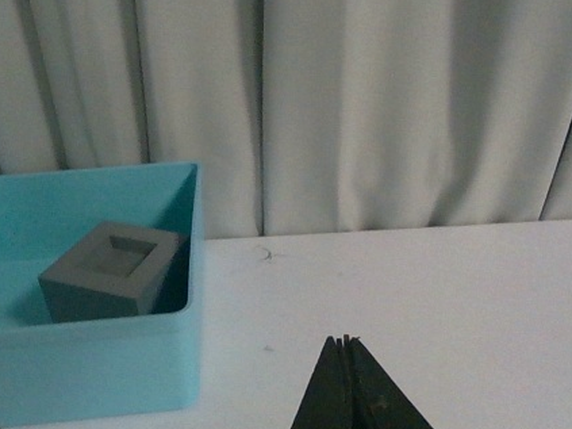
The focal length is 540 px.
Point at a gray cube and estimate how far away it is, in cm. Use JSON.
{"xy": [110, 275], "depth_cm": 42.0}
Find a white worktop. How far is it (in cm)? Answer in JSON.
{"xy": [495, 303], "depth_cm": 51.1}
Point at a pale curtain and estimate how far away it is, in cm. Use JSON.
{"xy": [386, 48], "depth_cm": 50.5}
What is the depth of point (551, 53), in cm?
49.7
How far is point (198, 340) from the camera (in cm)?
39.9
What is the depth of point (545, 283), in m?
0.54
